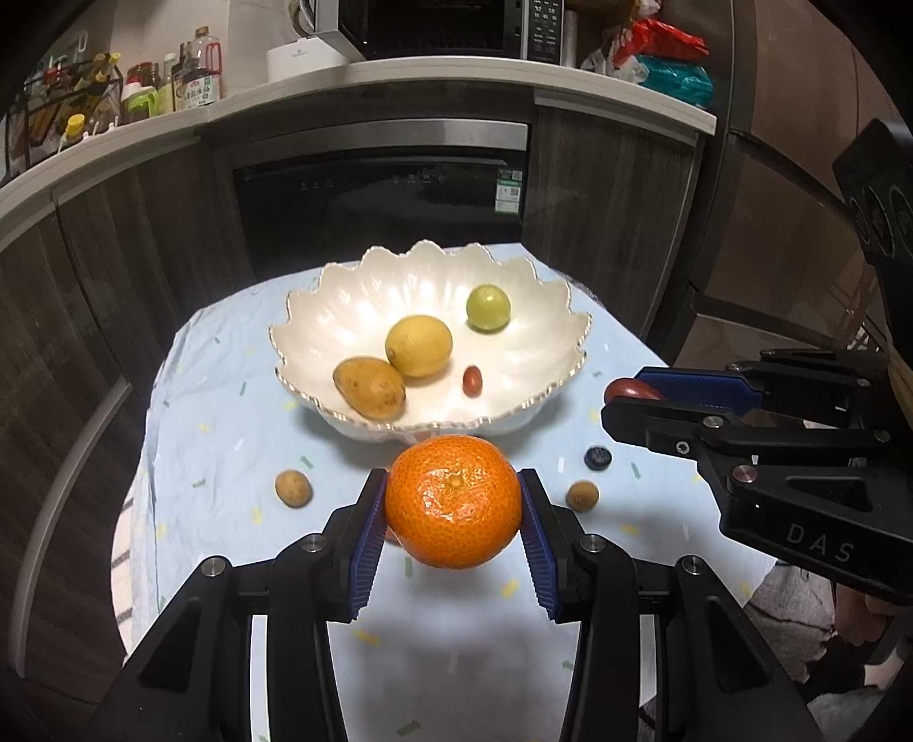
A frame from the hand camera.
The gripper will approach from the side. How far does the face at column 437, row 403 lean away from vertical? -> 88 degrees
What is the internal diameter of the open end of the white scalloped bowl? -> 27.0 cm
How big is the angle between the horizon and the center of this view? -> 42 degrees
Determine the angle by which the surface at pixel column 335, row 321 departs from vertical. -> 44 degrees
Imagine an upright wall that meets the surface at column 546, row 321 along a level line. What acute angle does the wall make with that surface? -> 34 degrees
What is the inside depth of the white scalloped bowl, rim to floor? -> 6.1 cm
